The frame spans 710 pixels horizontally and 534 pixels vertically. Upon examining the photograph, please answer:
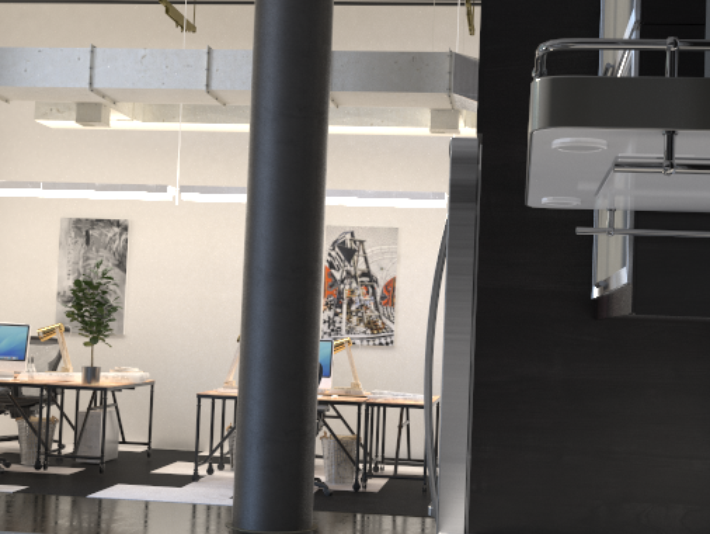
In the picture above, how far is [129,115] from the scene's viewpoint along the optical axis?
36.4 ft

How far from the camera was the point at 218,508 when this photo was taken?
888 centimetres

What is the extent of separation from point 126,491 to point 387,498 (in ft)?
6.60

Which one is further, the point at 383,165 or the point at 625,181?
the point at 383,165

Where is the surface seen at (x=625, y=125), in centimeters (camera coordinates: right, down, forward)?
(24, -13, 111)

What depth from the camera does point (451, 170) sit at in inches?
110

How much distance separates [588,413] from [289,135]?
5.54 meters

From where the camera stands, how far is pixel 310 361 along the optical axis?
8.10 meters

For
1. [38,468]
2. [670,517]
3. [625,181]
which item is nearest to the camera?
[625,181]

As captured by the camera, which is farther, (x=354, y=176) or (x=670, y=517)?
(x=354, y=176)

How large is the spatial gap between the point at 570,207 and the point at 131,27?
38.4ft

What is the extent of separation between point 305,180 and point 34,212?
577 centimetres

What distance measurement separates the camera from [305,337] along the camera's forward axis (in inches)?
317

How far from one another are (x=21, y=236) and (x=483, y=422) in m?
10.9

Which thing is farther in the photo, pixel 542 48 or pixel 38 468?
pixel 38 468

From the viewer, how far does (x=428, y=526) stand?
843cm

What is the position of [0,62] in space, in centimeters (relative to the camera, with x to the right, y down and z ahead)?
(-264, -152, 927)

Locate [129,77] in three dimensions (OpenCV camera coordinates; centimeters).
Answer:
(-165, -138, 913)

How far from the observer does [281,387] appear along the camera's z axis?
26.2 feet

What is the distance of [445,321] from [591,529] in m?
0.55

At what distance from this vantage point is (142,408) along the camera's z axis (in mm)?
12735

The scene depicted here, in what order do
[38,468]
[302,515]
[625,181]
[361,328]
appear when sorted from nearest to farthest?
[625,181] < [302,515] < [38,468] < [361,328]

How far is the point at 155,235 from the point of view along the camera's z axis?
12.8m
